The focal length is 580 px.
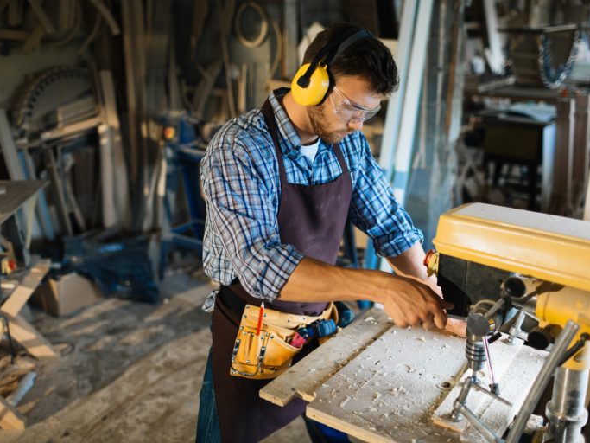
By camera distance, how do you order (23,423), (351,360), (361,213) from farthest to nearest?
(23,423)
(361,213)
(351,360)

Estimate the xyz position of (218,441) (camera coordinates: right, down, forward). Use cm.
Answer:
(-24, 69, 179)

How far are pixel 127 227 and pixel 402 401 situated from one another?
3.51 meters

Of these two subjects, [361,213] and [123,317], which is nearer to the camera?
[361,213]

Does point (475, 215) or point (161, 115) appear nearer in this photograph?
point (475, 215)

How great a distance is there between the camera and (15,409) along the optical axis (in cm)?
275

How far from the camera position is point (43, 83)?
387 centimetres

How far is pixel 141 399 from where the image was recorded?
2953mm

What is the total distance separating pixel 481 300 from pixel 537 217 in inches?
8.3

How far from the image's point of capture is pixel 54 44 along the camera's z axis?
399 centimetres

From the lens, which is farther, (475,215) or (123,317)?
(123,317)

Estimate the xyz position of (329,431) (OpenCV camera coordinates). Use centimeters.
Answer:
(11, 69, 190)

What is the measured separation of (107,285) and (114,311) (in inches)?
7.1

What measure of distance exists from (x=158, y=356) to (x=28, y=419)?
2.49 ft

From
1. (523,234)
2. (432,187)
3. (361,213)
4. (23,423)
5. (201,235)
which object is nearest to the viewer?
(523,234)

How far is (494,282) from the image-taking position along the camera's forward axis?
1211mm

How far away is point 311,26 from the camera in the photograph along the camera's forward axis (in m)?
4.48

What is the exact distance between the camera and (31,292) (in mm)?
2985

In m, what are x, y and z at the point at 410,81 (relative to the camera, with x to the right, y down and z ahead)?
(0.65, -0.79, 3.26)

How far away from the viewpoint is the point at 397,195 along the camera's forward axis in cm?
333

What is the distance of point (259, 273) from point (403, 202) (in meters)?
2.36

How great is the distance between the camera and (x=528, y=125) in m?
4.87

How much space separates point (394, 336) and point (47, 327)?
2.77 m
